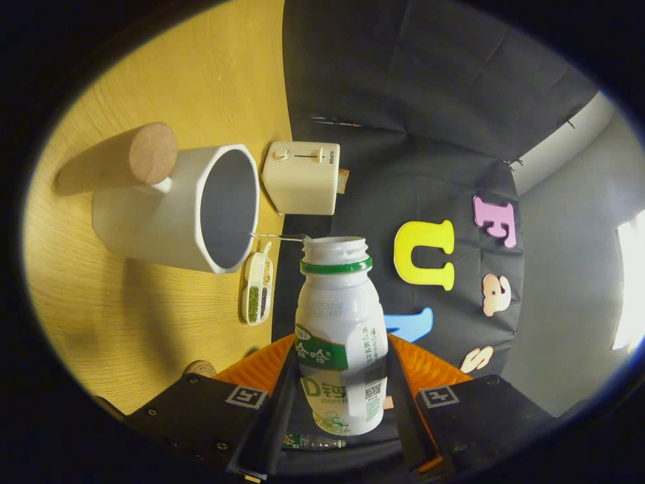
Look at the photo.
Tell me the distance from the viewpoint to the cup @ <179, 212>. Measure in centimetres. No need to be exact. 8 cm
Give me the depth of point <482, 226>. Measure in centimetres. No need to be exact. 79 cm
Please tell me the depth of the bottle @ <340, 336> as seen from the camera. Measure in centimetres. No need to be exact. 10 cm
